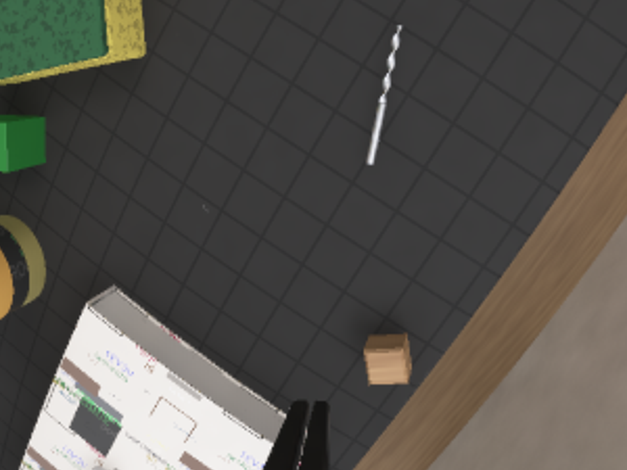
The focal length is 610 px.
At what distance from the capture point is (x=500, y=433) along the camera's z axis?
801 millimetres

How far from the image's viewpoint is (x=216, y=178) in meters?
0.285

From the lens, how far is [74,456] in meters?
0.326

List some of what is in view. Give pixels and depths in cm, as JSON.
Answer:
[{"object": "sponge", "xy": [51, 9], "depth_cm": 24.3}, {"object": "book", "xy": [147, 437], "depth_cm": 30.5}]

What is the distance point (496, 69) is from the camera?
239mm

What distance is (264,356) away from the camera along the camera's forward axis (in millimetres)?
303

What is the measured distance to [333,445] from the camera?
30.8 cm
